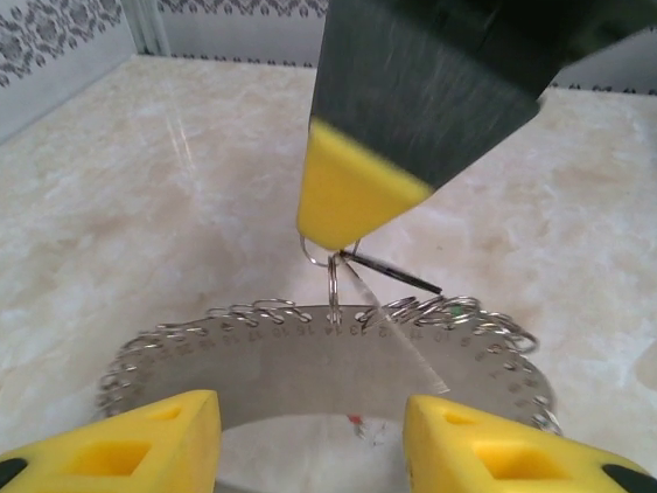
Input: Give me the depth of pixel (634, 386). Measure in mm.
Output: 260 millimetres.
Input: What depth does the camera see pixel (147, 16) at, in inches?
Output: 27.6 inches.
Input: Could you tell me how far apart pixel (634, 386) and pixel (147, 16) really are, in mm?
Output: 767 millimetres.
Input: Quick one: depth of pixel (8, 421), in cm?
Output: 26.2 centimetres.
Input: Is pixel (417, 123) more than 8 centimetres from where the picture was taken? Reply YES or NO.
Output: YES.
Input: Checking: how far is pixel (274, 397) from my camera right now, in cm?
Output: 16.8 centimetres.
